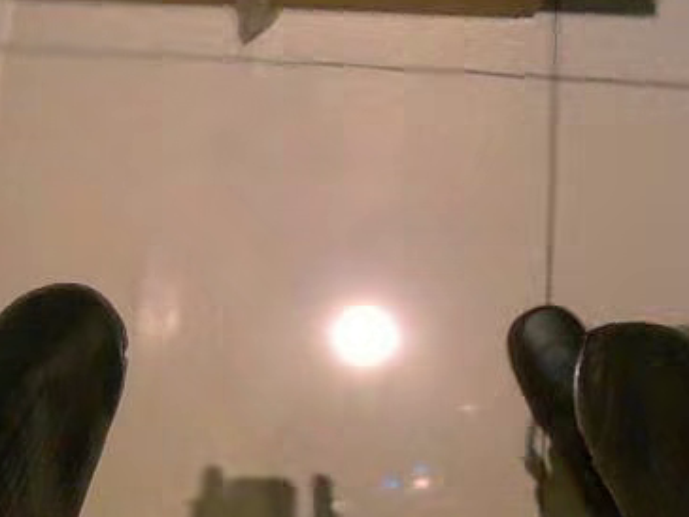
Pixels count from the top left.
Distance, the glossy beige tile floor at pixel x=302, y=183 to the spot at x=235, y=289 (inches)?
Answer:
4 inches
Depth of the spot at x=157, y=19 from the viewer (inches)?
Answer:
28 inches
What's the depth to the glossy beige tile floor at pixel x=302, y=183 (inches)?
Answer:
27 inches
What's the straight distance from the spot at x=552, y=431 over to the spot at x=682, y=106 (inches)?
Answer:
12 inches
